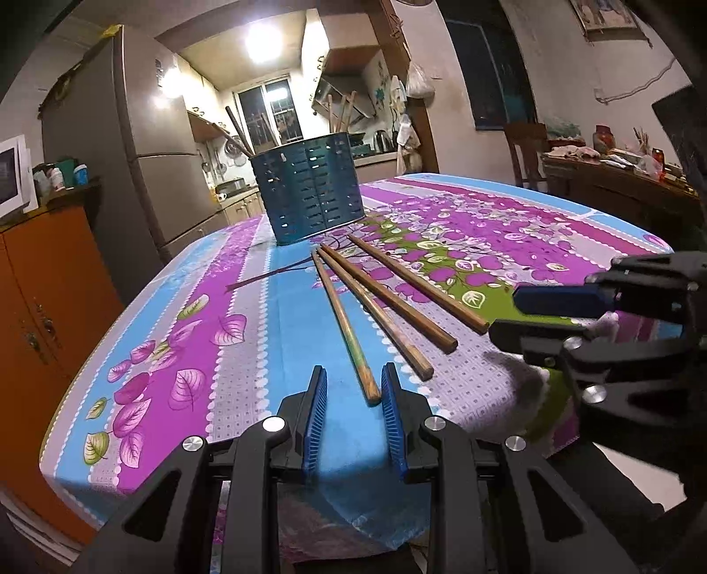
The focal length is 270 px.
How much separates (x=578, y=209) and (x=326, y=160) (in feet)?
1.27

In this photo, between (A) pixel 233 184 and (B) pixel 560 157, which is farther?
(A) pixel 233 184

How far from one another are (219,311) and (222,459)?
21.7 centimetres

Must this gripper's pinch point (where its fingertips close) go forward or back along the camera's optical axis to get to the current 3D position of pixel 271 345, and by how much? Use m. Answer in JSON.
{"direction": "forward", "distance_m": 0.054}

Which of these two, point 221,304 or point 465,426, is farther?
point 221,304

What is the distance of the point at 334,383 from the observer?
14.1 centimetres

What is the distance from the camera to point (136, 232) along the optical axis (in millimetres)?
743

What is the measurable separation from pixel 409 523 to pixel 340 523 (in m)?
0.03

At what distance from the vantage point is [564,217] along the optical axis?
26.5cm

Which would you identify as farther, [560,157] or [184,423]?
[560,157]

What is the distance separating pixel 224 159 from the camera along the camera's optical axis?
9.717ft

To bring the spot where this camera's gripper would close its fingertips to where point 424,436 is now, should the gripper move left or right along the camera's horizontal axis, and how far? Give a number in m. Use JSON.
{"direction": "right", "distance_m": 0.023}

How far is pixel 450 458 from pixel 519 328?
2.89 inches

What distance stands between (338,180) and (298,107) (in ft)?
12.01

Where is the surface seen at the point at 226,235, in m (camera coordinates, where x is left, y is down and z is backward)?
(0.326, -0.170, -0.638)

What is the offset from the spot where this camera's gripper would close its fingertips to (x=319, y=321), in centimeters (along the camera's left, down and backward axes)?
(2.4, -2.0, -6.6)

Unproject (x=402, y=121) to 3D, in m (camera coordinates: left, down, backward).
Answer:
(-0.321, -1.144, -1.445)

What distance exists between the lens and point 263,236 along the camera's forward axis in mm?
486

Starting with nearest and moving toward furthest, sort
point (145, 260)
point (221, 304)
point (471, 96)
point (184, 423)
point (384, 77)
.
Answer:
point (184, 423) < point (221, 304) < point (145, 260) < point (471, 96) < point (384, 77)

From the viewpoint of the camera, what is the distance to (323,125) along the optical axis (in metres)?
3.05

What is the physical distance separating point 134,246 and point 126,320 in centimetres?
67.6

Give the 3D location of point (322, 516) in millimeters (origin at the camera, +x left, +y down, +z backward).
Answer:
(12, 89, -86)

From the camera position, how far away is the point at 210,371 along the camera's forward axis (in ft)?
0.57

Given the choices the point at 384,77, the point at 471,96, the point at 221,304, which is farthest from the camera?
the point at 384,77

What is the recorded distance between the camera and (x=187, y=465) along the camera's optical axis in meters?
0.05

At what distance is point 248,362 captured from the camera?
0.17 meters

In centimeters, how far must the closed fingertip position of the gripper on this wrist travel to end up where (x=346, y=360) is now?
2.5
